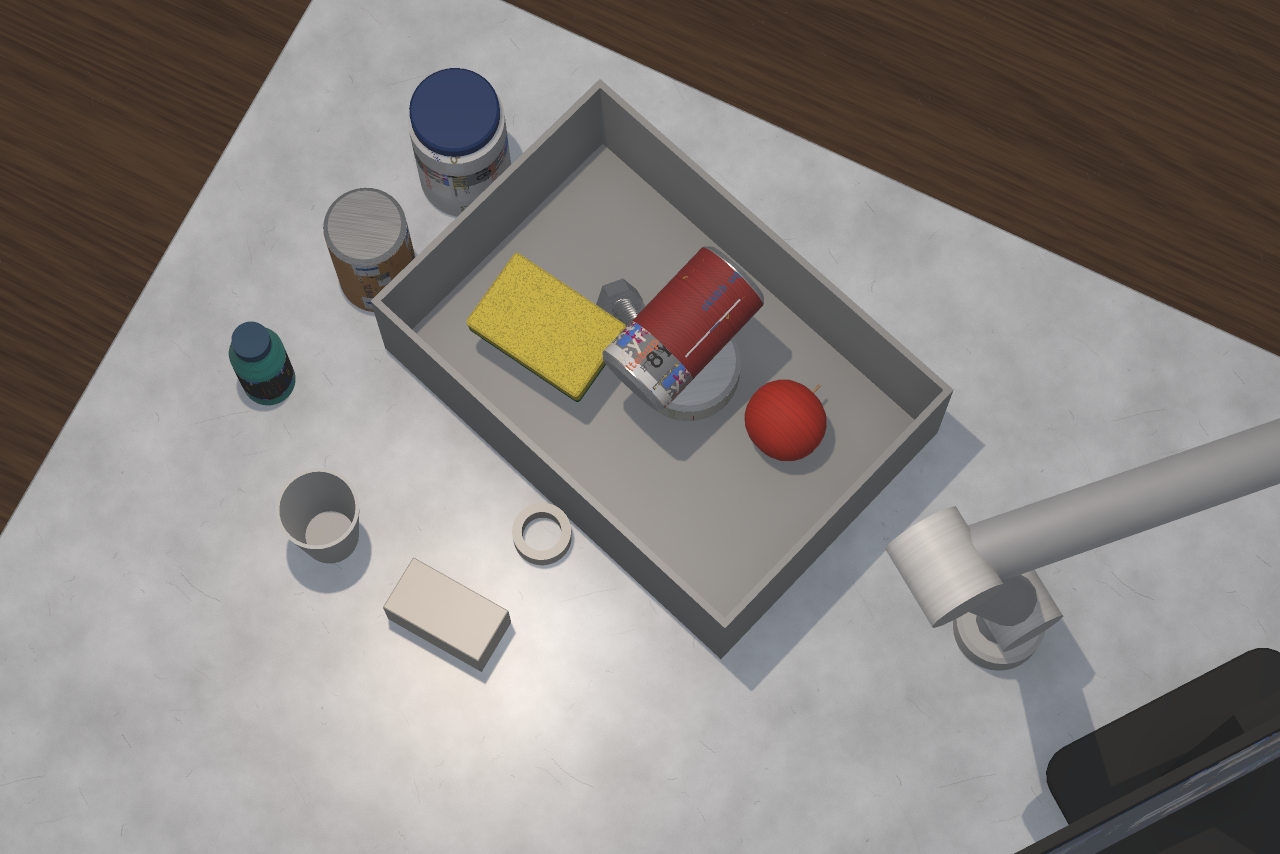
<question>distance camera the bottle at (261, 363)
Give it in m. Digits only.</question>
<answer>2.10</answer>
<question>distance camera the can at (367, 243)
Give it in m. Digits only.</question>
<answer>2.09</answer>
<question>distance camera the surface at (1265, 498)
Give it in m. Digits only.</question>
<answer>2.16</answer>
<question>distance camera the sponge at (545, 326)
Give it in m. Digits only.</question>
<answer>2.13</answer>
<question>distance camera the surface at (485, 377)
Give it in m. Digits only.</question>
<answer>2.19</answer>
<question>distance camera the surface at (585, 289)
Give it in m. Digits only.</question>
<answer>2.21</answer>
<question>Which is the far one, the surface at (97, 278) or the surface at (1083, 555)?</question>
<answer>surface at (97, 278)</answer>
